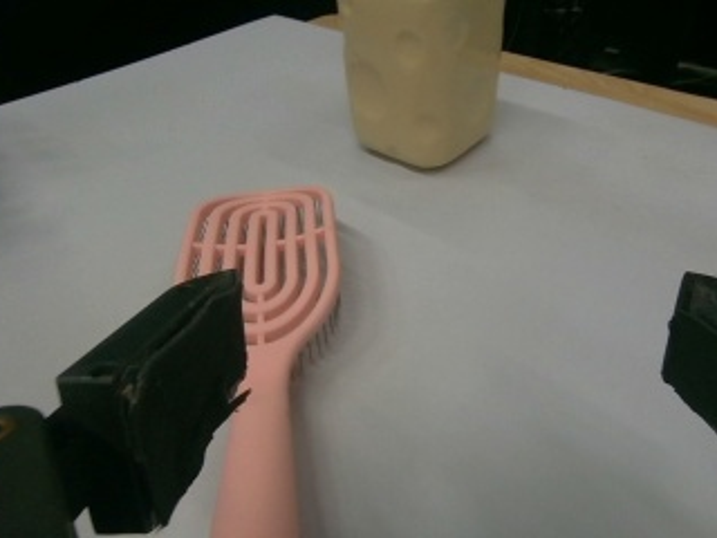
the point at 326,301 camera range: 20.7 cm
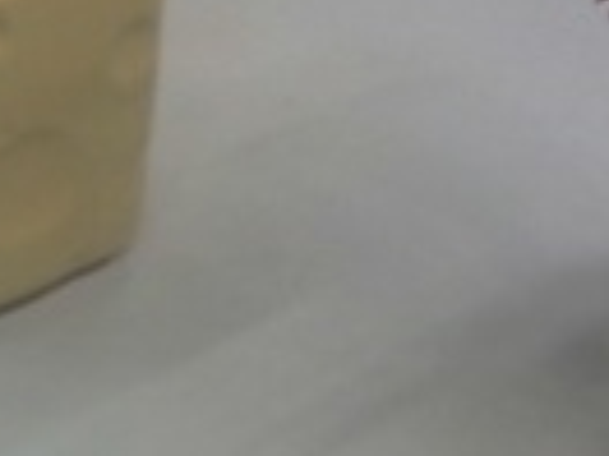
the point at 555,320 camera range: 34.5 cm
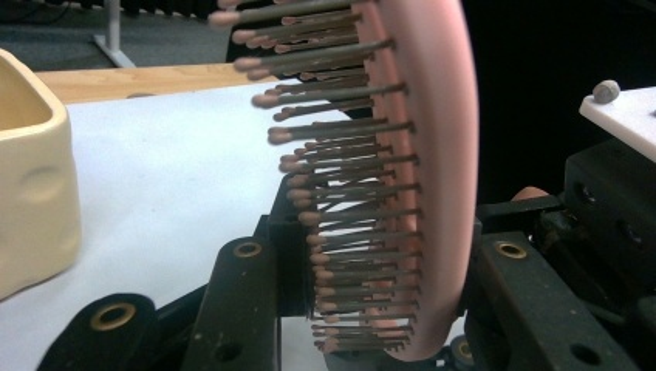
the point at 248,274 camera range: 6.7 cm
